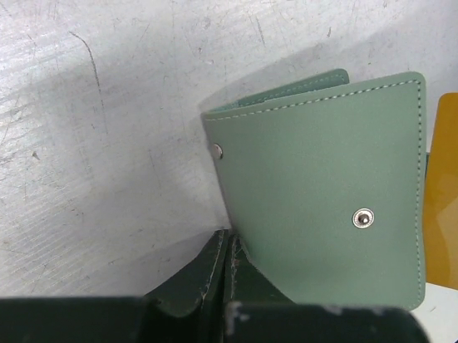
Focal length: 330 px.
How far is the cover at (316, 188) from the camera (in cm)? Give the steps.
Real size ≈ 8.1 cm
Endpoints: (221, 188), (423, 189)
Size in the image = sqrt((423 - 221)^2 + (189 - 188)^2) = 202 px
Distance = focal length * real size / size in the image = 330 * 8.1 / 202 = 13.2 cm
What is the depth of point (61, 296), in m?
0.128
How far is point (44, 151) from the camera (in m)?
0.113
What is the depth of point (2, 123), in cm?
10.6
